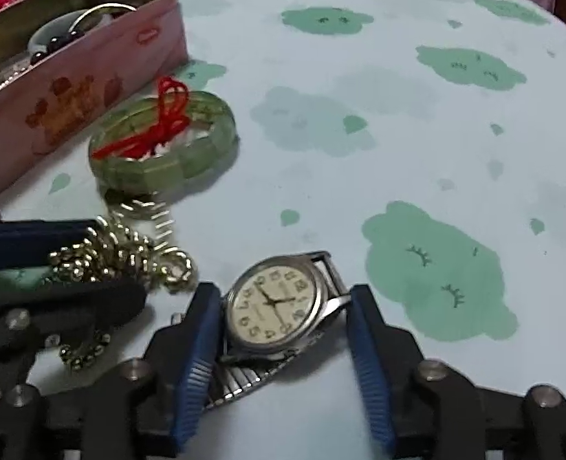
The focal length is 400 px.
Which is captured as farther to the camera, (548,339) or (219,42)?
(219,42)

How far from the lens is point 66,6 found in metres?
0.260

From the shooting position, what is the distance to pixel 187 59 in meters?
0.229

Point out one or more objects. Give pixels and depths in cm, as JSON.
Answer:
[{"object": "watch", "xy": [273, 305], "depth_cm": 11.9}]

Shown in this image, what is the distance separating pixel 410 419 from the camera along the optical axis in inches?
2.77

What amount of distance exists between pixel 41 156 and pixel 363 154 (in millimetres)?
163

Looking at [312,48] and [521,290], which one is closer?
[521,290]

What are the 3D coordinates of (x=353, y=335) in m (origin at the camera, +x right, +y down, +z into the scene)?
(0.020, 0.031, 0.112)

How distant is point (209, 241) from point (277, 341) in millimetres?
53

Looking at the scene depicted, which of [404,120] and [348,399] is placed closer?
[348,399]

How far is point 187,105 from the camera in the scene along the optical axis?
173 mm

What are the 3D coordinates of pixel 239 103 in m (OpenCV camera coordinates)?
(-0.023, -0.066, 0.198)

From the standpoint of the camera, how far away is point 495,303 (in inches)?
4.78

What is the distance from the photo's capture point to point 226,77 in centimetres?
21.3

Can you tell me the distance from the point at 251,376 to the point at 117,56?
0.576 feet

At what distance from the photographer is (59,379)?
0.372 feet

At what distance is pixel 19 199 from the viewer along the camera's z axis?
0.534 feet

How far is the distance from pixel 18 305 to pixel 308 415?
8.8 cm
